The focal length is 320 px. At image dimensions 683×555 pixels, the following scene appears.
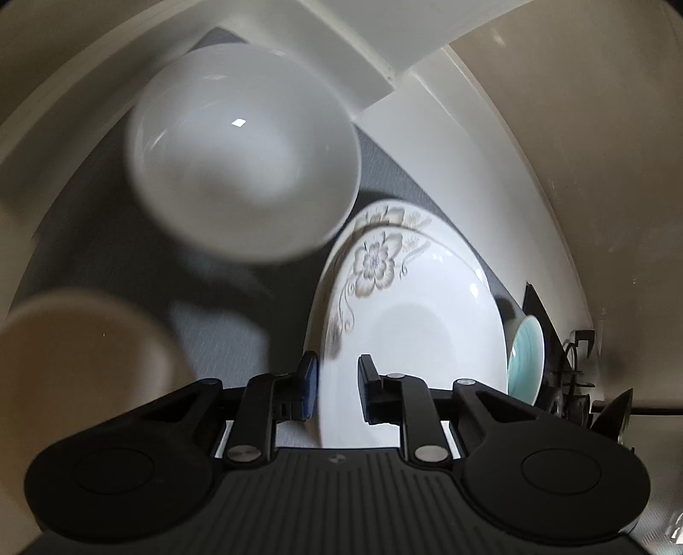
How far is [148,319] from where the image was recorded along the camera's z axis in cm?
15.1

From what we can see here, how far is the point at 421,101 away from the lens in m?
0.319

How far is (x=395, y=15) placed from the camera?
166 mm

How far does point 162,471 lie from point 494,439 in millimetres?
72

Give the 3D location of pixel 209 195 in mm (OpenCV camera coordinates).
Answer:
(-76, -54, 173)

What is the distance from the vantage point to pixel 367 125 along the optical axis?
0.263 metres

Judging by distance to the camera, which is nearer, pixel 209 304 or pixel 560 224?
pixel 209 304

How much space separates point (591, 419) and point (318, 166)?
933mm

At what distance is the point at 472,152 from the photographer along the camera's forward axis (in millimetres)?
375

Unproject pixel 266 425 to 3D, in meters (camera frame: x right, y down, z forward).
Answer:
(-0.018, 0.034, 0.071)

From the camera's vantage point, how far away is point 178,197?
161 mm

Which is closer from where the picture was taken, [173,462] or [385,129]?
[173,462]

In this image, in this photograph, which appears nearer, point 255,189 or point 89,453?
point 89,453

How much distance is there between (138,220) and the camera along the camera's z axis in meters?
0.149

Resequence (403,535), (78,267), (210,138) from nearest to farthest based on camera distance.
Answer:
(403,535) → (78,267) → (210,138)

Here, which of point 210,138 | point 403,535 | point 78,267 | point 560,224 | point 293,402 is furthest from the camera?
point 560,224

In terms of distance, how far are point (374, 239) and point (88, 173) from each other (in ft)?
0.610

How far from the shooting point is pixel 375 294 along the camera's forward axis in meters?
0.208

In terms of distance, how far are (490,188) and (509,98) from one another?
0.132 metres

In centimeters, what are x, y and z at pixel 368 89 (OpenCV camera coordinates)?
(2.4, -16.5, 23.0)

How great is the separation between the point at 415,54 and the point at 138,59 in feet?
0.653

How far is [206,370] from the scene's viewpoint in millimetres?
168

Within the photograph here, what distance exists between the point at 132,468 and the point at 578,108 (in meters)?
0.463
